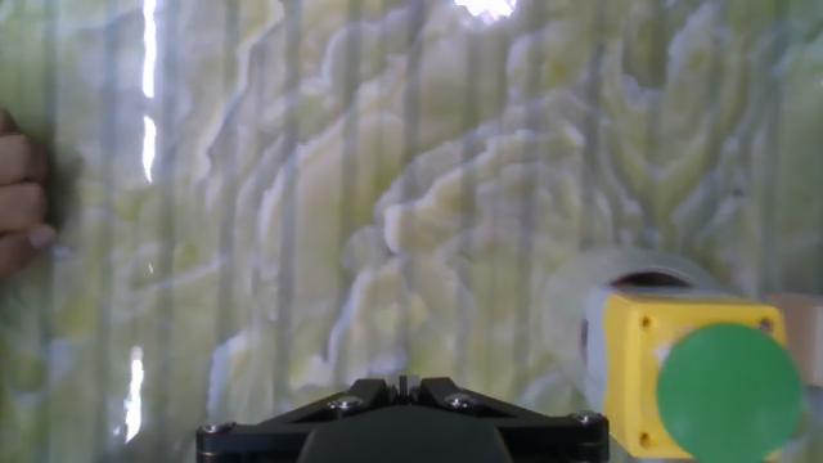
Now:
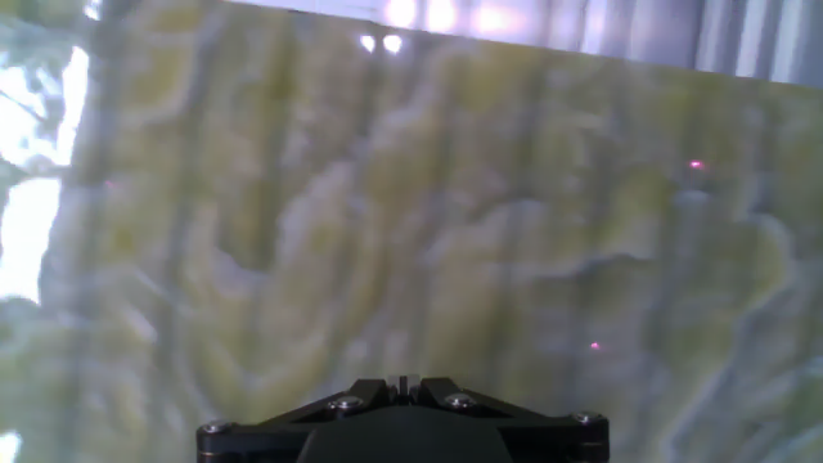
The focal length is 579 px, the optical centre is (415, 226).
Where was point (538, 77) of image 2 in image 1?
out of view
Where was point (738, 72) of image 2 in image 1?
out of view
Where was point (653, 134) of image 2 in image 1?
out of view
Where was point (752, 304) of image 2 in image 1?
out of view
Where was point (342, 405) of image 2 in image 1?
on the gripper
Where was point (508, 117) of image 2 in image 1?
out of view
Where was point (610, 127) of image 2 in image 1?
out of view
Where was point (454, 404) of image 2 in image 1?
on the gripper
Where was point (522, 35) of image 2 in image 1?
out of view
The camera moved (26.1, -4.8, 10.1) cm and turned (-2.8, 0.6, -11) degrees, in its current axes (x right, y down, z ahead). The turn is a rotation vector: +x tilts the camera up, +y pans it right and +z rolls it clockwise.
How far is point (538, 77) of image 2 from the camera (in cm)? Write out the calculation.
Same point in image 1: out of view, so can't triangulate
Depth by eye ≈ 27.6 cm
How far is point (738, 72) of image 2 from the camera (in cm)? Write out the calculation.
Same point in image 1: out of view, so can't triangulate
Depth by eye ≈ 27.4 cm
